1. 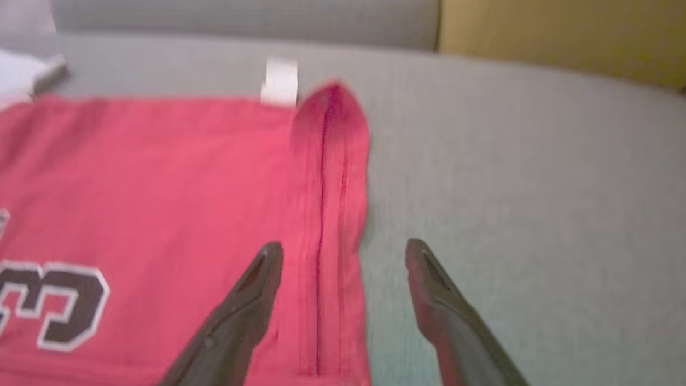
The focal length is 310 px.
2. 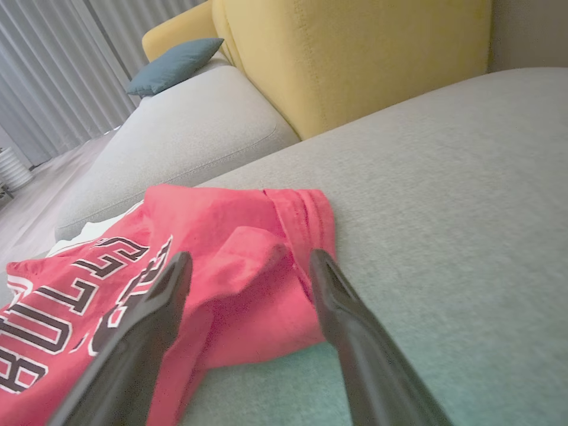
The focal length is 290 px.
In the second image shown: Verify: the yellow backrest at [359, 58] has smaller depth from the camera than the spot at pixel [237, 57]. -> yep
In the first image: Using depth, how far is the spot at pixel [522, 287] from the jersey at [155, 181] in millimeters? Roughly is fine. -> 232
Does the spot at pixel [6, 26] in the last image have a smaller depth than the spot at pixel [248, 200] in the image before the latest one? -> nope
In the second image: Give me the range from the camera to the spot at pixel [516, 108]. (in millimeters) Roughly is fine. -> 291
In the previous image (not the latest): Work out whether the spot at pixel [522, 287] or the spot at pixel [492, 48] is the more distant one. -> spot at pixel [492, 48]
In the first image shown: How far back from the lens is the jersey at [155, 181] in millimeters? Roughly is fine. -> 198
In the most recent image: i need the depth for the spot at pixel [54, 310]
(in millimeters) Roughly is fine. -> 198
